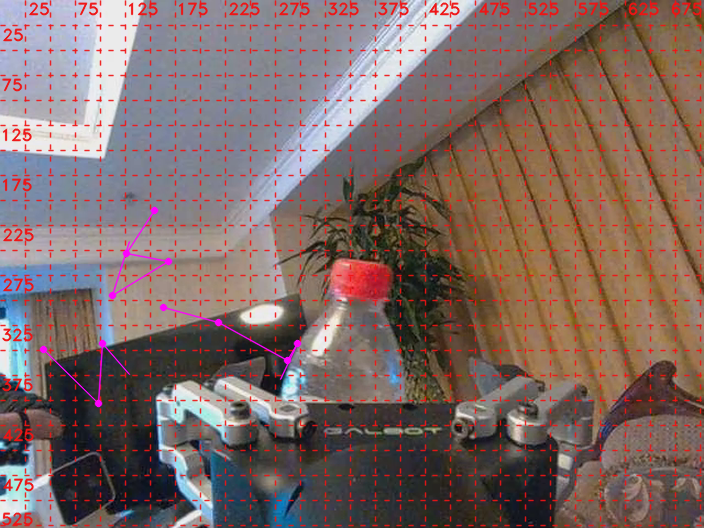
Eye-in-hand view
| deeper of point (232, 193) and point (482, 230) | point (232, 193) |
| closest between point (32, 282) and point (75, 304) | point (32, 282) |
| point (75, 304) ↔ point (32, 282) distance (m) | 0.75 |
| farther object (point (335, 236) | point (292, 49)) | point (335, 236) |
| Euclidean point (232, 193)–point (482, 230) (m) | 1.70 |
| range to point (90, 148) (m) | 2.19 |
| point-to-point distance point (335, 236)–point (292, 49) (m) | 0.99 |
